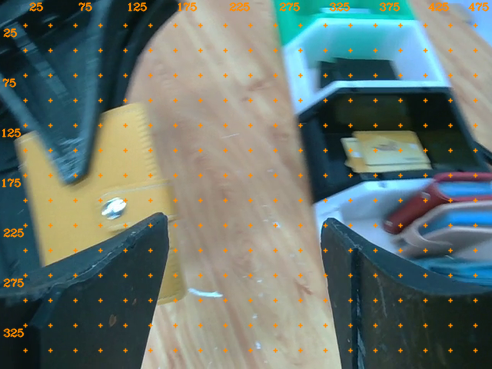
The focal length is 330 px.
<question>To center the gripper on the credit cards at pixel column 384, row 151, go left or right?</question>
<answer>Right.</answer>
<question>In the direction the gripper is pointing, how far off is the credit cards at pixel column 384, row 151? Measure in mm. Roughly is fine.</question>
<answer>217 millimetres.</answer>
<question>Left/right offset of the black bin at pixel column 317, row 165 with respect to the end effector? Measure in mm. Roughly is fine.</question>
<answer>Right by 72 millimetres.</answer>
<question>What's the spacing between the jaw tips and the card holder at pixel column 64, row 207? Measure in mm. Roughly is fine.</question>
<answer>96 millimetres.</answer>
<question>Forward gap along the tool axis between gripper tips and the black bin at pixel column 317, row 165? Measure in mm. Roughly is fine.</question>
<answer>171 millimetres.</answer>
